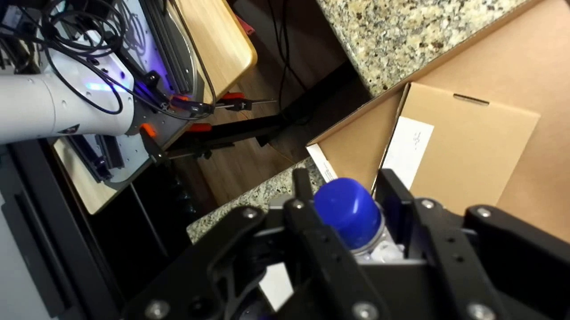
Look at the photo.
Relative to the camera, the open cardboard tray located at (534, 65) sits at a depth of 41.8cm.
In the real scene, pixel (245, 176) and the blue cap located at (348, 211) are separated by 168.3cm, point to point.
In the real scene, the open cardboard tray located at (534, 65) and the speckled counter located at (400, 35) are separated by 17.6cm, point to point.
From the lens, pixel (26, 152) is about 138.0cm away.
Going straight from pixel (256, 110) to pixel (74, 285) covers 114.2cm.
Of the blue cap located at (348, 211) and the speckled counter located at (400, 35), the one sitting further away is the speckled counter.
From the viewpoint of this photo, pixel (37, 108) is 54.3cm away.
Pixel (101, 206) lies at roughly 87.2cm from the camera.
